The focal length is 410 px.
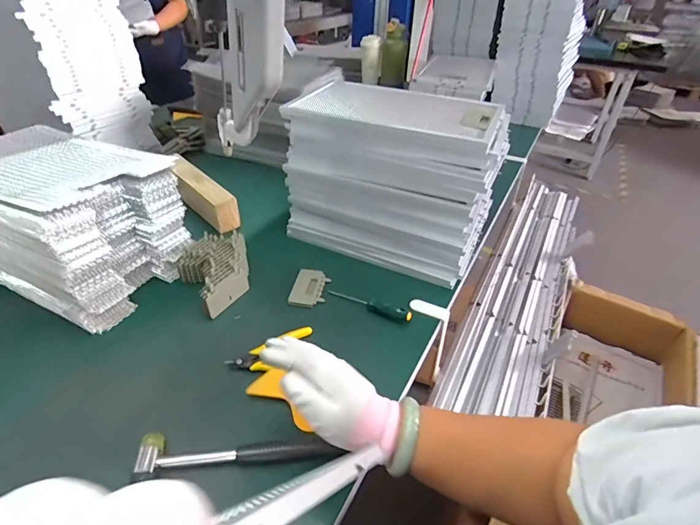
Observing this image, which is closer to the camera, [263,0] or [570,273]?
[263,0]

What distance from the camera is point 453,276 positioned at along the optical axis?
67.8 centimetres

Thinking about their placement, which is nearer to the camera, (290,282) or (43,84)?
(290,282)

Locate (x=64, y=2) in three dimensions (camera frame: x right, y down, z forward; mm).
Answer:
(-571, -521, 814)

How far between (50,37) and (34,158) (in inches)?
13.78

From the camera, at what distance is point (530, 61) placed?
4.086ft

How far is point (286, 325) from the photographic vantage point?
62.2 cm

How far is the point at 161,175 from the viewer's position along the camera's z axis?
61.8 centimetres

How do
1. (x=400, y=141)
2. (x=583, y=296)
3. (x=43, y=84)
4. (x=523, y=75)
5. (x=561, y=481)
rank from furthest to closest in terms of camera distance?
(x=523, y=75) → (x=583, y=296) → (x=43, y=84) → (x=400, y=141) → (x=561, y=481)

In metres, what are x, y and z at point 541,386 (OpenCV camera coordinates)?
(0.353, 0.229, 0.750)

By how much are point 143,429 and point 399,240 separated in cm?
45.9

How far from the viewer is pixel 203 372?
56.3cm

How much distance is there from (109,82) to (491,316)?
1001 mm

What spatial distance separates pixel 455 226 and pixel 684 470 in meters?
0.452

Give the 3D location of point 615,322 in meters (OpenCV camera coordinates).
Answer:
(0.632, 0.142, 0.969)

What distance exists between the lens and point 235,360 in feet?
1.810

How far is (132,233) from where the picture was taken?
2.129 feet

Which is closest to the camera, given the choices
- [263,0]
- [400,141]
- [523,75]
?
[263,0]

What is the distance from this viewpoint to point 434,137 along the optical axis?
58.2 cm

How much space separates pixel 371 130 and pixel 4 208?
0.504 meters

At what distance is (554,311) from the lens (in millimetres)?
931

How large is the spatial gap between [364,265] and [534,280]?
1.543 feet
